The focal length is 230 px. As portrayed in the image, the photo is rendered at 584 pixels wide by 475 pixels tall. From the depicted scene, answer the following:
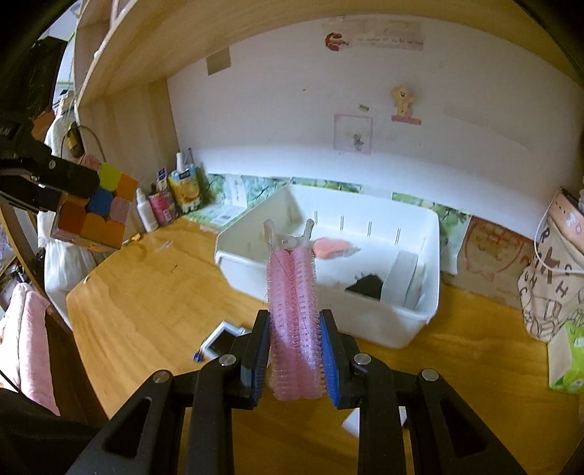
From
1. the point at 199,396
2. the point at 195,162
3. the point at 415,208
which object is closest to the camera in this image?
the point at 199,396

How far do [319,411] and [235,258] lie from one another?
212 millimetres

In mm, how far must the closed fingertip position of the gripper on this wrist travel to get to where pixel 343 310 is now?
132

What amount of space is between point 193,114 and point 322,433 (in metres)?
0.723

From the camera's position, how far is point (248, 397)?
0.063m

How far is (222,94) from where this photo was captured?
41.0 cm

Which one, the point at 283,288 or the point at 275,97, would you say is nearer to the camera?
the point at 283,288

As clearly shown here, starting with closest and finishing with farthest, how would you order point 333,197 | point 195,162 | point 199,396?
1. point 199,396
2. point 333,197
3. point 195,162

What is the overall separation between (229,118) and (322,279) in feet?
1.403

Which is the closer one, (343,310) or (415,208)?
(343,310)

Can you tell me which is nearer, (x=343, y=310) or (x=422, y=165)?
(x=343, y=310)

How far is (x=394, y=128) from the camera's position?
30.1cm

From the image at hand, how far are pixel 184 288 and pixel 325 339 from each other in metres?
0.353

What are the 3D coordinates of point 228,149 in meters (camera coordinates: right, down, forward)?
(-0.170, -0.273, 0.506)

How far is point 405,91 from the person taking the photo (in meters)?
0.250

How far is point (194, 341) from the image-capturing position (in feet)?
0.941

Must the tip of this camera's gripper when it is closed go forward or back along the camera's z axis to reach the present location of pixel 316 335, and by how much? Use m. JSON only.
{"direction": "back", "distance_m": 0.027}

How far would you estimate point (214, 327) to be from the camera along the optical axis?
30.5 cm

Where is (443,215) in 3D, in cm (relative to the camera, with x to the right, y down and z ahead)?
(26.1, -7.6, 33.3)

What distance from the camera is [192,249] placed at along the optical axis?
18.40 inches

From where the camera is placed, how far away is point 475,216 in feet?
0.981

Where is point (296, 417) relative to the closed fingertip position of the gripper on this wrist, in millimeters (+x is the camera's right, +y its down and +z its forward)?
(0, 136, 72)

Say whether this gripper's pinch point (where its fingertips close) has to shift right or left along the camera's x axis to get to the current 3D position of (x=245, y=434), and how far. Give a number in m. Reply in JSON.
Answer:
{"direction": "left", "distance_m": 0.055}

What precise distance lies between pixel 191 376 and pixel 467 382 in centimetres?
30.5

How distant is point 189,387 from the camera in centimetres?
6.4

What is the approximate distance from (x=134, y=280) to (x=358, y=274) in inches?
18.17

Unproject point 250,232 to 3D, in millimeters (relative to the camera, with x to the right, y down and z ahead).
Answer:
(-80, -46, 394)
